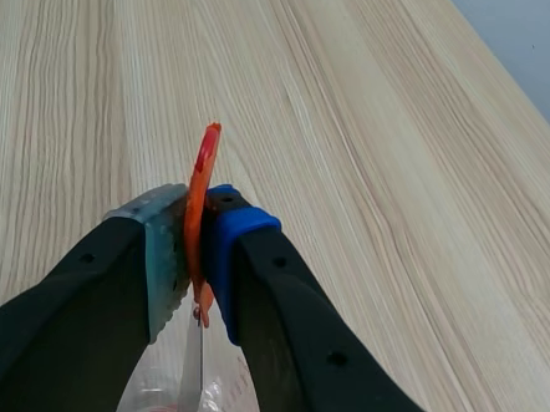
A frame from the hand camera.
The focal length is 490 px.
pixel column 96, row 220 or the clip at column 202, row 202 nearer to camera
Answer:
clip at column 202, row 202
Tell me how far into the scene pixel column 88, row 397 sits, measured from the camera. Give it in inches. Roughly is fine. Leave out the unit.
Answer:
3
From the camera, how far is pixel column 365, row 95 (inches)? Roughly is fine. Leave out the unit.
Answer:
18
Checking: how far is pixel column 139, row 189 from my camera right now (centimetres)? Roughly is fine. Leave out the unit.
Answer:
33
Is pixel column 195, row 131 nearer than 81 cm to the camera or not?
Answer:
Yes.
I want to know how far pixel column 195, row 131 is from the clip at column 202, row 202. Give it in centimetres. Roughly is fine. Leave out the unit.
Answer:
27
